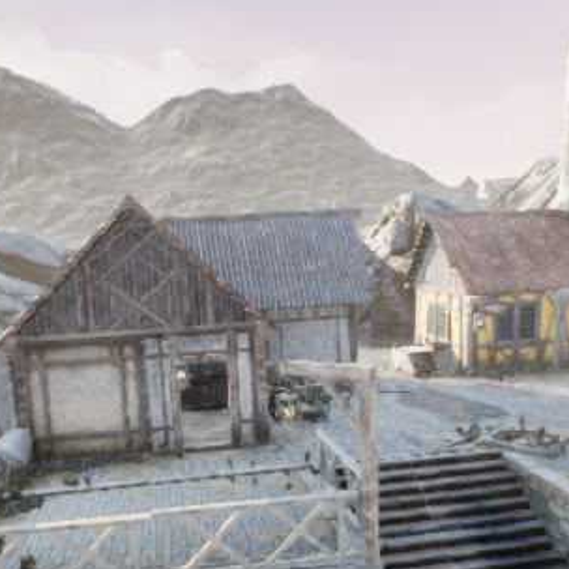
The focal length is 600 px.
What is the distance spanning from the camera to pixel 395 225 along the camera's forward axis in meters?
31.3

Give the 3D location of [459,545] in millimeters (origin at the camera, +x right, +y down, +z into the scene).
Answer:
(3470, 5247, 11742)

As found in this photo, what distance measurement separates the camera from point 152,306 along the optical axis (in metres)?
13.5

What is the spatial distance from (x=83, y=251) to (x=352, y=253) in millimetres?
10518

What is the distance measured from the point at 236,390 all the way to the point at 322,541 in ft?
17.6

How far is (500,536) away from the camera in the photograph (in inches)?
470

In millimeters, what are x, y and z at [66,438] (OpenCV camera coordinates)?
(-5122, 3653, 13439)

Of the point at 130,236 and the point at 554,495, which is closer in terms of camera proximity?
the point at 554,495

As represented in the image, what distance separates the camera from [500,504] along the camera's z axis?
1248 centimetres

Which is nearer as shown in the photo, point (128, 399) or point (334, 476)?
point (334, 476)

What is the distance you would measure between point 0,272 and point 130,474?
21.7m

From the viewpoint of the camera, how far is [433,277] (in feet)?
79.0

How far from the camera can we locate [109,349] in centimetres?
1362

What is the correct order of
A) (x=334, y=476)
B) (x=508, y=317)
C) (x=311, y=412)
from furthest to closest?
(x=508, y=317) → (x=311, y=412) → (x=334, y=476)

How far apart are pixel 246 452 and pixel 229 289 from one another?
4.01 metres

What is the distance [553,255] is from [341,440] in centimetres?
1301

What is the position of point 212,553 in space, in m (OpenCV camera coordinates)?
(-1.16, 4.31, 9.13)

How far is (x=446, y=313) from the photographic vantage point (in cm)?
2295

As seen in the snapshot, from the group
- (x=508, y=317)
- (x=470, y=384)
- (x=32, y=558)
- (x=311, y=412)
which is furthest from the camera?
(x=508, y=317)

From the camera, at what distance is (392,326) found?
30.2 metres

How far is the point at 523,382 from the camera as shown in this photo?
20315mm

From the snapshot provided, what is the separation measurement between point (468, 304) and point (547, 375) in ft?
12.3
